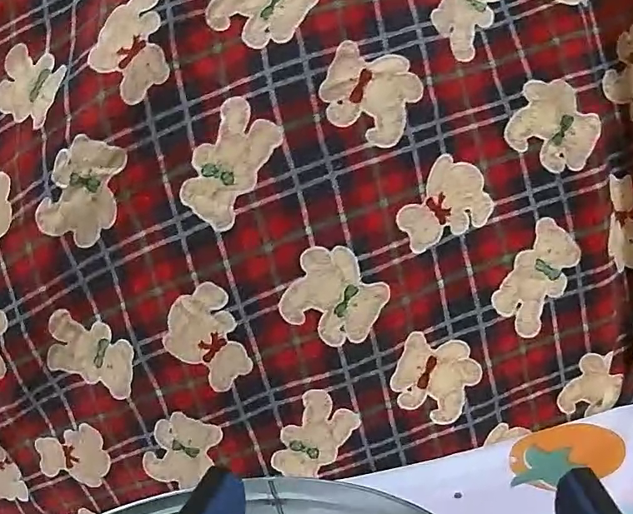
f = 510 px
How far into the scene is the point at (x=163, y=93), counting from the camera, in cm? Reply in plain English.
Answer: It's roughly 32.3 centimeters from the lens.
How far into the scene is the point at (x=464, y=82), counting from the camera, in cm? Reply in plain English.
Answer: It's roughly 34.3 centimeters from the lens.
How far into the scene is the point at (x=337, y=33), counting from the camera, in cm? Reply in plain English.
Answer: It's roughly 32.4 centimeters from the lens.
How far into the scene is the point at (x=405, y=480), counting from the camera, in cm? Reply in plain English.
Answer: It's roughly 35.8 centimeters from the lens.
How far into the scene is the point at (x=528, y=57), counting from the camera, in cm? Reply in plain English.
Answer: It's roughly 34.0 centimeters from the lens.
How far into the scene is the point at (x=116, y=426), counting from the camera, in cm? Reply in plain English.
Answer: It's roughly 36.5 centimeters from the lens.
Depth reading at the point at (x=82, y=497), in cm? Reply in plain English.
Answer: Around 37.8 centimeters.
